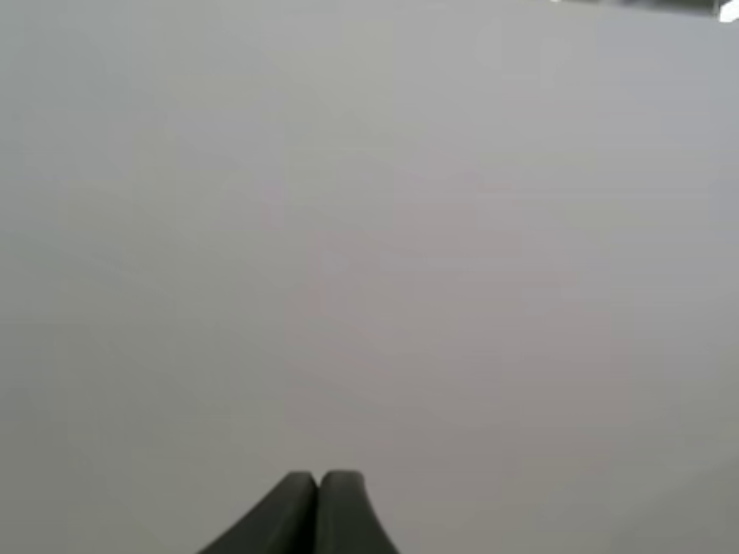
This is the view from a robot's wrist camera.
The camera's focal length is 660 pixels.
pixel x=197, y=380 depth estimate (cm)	40.1
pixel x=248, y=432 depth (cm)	40.6
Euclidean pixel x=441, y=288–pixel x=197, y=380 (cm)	15.8
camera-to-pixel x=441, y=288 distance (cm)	39.0
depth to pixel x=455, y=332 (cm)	39.4
